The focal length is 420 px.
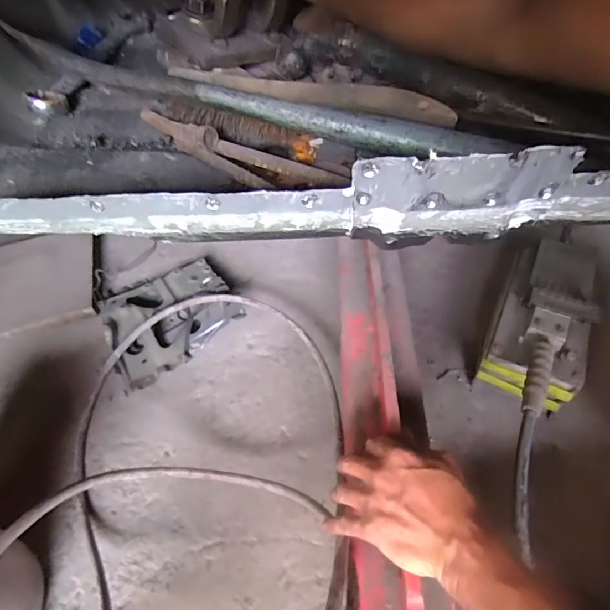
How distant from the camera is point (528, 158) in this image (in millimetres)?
216

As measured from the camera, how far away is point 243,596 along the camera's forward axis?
568 millimetres

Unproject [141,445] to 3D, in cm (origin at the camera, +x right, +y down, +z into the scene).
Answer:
(-27.1, 23.4, 70.4)

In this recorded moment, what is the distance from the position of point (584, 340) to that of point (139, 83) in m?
0.65

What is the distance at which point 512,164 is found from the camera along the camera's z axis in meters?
0.22

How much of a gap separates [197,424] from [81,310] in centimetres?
34.8

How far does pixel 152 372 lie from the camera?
0.78m

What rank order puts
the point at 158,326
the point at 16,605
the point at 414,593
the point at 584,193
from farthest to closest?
the point at 158,326 → the point at 16,605 → the point at 414,593 → the point at 584,193

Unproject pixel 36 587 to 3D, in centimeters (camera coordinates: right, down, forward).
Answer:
(-35.8, 37.6, 56.3)

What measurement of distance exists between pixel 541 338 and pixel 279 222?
20.59 inches

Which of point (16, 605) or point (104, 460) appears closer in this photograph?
point (16, 605)

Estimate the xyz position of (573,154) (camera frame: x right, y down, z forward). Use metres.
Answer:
(0.138, -0.078, 0.218)

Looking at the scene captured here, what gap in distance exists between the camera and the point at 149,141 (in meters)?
0.38

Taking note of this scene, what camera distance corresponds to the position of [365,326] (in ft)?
1.95

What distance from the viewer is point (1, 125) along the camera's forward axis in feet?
1.16

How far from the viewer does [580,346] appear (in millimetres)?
620

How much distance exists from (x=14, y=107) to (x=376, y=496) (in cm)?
47.1

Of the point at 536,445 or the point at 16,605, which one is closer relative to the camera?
the point at 16,605

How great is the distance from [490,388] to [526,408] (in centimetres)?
18.8

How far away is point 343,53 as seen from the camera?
0.38 meters

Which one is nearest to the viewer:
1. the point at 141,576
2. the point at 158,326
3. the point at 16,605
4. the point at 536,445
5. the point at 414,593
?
the point at 414,593

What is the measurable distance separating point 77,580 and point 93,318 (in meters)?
0.45
